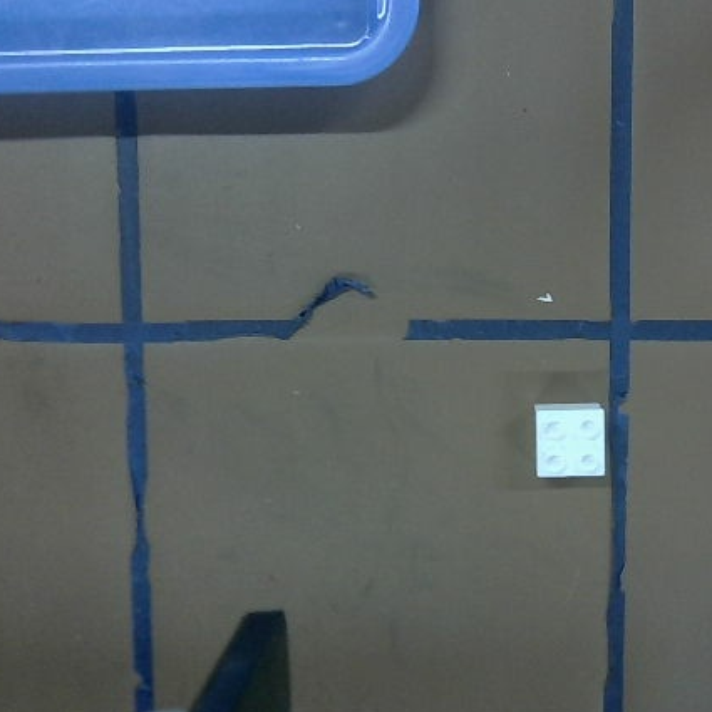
**Question:** Suppose a robot must pull the block located at column 568, row 426, not push it, so it ends up further off-centre in the image. Which side of the block located at column 568, row 426 should the gripper hold, right or left?
A. left
B. right
**Answer:** B

**Question:** Within the frame, could more equal-width items be lined up side by side to the right of the block located at column 568, row 426 than to its left?
A. no
B. yes
**Answer:** A

